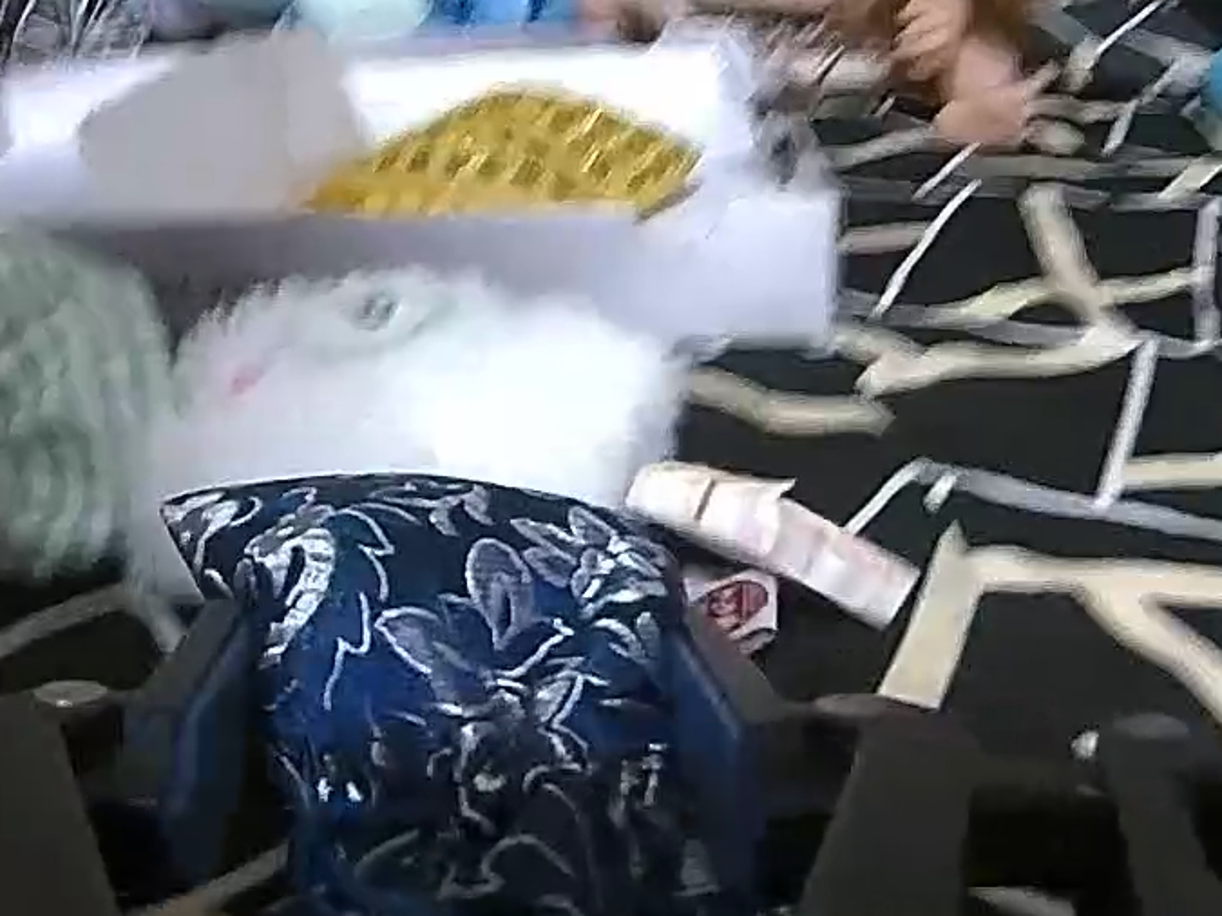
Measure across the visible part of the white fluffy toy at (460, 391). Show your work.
Real span ~ 9.2 cm
Edges: (147, 455), (667, 349)
Span in pixels = sqrt((667 - 147)**2 + (455 - 349)**2) = 531 px
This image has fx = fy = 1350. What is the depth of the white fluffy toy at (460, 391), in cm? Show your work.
Distance from the camera = focal length * real span / span in pixels = 1350 * 9.2 / 531 = 23.4 cm
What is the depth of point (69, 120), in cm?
54.2
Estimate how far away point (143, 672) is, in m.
0.21
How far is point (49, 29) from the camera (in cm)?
63.8
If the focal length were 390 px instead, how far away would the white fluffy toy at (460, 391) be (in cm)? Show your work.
Distance from the camera = focal length * real span / span in pixels = 390 * 9.2 / 531 = 6.8 cm
